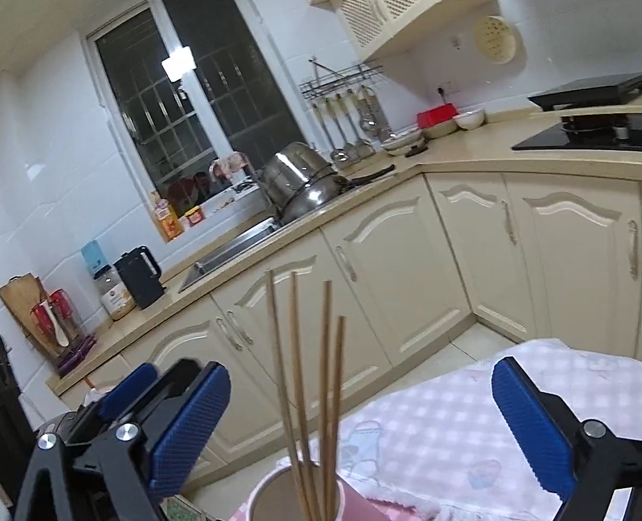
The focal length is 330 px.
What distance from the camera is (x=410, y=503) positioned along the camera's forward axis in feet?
0.72

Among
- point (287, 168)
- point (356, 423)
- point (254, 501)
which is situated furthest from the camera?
point (287, 168)

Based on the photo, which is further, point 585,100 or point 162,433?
point 585,100

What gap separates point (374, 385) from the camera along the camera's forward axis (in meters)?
1.29

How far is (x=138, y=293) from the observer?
1.20 meters

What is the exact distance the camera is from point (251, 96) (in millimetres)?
1537

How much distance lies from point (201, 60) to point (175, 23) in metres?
0.32

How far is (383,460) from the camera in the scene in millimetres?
285

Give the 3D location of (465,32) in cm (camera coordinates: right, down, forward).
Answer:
(61.1, -104.7, 111.5)

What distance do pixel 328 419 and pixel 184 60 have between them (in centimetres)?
182.4

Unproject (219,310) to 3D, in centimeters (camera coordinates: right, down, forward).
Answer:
(-34.3, 16.4, 106.1)

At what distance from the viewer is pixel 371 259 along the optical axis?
3.810ft

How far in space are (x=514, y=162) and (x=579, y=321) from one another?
0.49 m

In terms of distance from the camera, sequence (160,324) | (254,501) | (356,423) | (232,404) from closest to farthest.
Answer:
1. (254,501)
2. (356,423)
3. (160,324)
4. (232,404)

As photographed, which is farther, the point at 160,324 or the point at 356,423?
the point at 160,324

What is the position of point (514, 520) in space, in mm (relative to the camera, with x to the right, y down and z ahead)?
(141, 202, 158)

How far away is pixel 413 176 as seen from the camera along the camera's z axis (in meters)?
1.13

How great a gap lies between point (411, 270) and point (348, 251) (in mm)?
272

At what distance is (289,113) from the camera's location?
1607mm

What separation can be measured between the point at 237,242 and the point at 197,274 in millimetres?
248

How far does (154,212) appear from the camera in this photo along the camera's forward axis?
1478mm

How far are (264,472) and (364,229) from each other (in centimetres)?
109.3
